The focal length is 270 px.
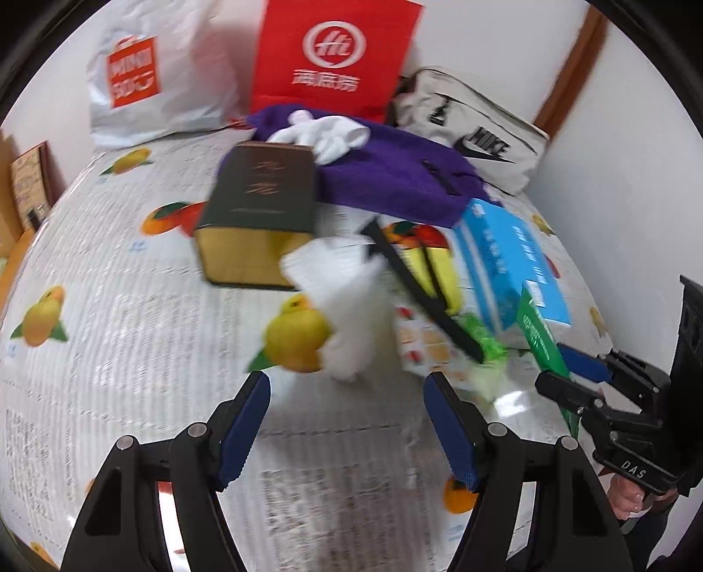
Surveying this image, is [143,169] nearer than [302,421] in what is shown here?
No

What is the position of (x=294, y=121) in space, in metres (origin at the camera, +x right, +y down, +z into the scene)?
(-0.073, -0.256, 0.308)

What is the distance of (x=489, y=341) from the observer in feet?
0.663

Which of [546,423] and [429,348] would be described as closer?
[429,348]

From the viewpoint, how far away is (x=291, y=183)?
0.578ft

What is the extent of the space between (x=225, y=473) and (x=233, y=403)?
30 millimetres

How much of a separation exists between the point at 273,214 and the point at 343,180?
12.6cm

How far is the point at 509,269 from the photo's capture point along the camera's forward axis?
21.0 cm

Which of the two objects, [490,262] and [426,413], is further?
[490,262]

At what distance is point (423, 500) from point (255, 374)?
139 mm

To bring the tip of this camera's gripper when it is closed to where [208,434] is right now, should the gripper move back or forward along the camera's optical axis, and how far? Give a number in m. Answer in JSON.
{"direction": "back", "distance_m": 0.061}

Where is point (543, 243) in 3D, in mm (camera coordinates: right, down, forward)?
(367, -117, 397)

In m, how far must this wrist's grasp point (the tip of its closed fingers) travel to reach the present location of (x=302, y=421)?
0.051

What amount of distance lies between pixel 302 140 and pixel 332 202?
0.090 meters

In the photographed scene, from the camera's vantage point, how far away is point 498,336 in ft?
0.703

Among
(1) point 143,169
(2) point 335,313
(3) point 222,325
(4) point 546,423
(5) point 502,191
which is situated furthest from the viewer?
(5) point 502,191

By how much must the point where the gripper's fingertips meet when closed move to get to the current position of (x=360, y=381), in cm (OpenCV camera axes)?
(1.0, 1.6, 4.8)

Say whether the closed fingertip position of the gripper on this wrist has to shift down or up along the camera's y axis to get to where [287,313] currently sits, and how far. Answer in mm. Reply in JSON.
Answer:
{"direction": "up", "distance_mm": 29}

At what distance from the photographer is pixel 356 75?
304 millimetres

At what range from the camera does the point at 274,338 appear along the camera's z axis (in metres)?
0.180

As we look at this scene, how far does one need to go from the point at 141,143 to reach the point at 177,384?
0.380 m

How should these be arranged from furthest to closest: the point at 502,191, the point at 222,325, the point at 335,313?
the point at 502,191 → the point at 222,325 → the point at 335,313

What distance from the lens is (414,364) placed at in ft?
0.483

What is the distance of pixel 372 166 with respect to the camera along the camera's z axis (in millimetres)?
334

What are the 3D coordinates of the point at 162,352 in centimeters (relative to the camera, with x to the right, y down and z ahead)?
(-12.5, 3.1, 15.0)

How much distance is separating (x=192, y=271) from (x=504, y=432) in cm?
22.2

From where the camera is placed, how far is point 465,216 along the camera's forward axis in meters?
0.281
